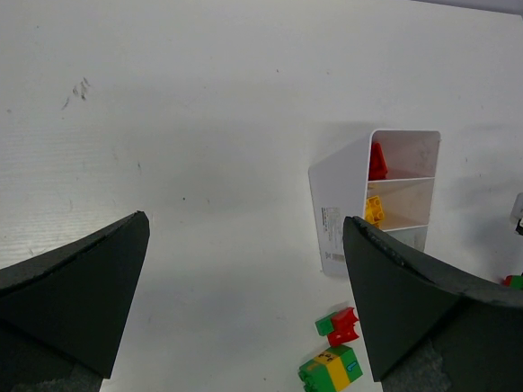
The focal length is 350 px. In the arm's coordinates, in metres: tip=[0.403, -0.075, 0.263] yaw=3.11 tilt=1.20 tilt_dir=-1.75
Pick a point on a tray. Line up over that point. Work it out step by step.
Tray: pixel (341, 204)
Spot straight below the gripper: (171, 257)
Gap right in the image ≈ 0.172 m
Gap up in the image ≈ 0.061 m
Image right, in the arm's axes = (cos(yaw), sin(yaw)) = (cos(3.11), sin(3.11)) = (-1.000, 0.032)
Image up, in the arm's axes = (-sin(yaw), cos(yaw)) = (-0.032, -1.000)
Move = gap right × image right + gap up × image up = 0.172 × (-1.000, 0.032) + 0.061 × (-0.032, -1.000) = (-0.174, -0.055) m
Target = tip + move = (0.403, -0.075) + (-0.174, -0.055) = (0.229, -0.130) m
Length of the move = √((-0.174)² + (-0.055)²) = 0.182 m
Lined up to begin with (within 0.02 m)? 0.182 ≥ 0.02, so no
